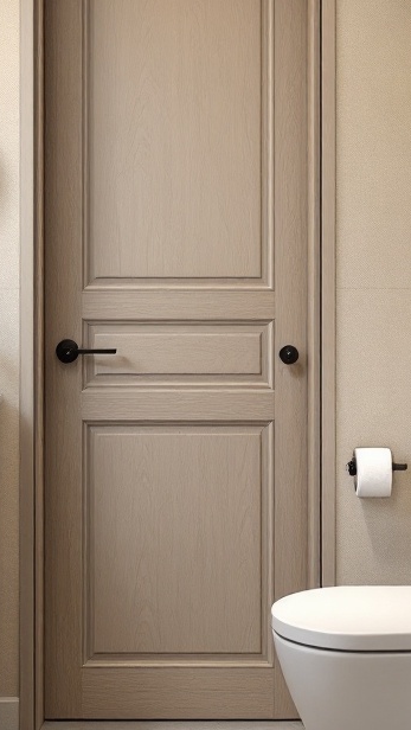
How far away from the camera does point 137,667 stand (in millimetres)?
3143

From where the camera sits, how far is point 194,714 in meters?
3.15

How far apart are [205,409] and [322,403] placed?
0.32 metres

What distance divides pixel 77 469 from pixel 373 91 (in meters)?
1.27

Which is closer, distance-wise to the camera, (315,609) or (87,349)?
(315,609)

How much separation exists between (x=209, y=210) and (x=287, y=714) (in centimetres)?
138

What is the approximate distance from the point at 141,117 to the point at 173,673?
4.93ft

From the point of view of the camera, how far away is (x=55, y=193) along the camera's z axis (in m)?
3.06

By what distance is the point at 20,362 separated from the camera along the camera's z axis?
297 centimetres

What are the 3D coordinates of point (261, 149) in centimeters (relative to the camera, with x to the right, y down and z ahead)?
(15, -58, 306)

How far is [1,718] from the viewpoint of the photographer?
303 centimetres

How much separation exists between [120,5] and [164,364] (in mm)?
975

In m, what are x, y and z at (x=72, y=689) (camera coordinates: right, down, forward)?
(-0.36, 0.87, 3.15)

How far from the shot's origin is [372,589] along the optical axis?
2657mm

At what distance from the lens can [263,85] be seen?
3.05m

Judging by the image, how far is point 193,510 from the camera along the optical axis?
3.11 m

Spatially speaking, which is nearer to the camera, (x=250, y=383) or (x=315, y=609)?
(x=315, y=609)

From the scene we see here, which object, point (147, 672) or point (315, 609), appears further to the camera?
point (147, 672)

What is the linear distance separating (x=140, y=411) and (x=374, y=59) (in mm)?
1116

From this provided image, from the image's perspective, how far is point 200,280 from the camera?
10.1 feet

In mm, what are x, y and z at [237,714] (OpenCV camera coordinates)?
(86, 941, 3156)
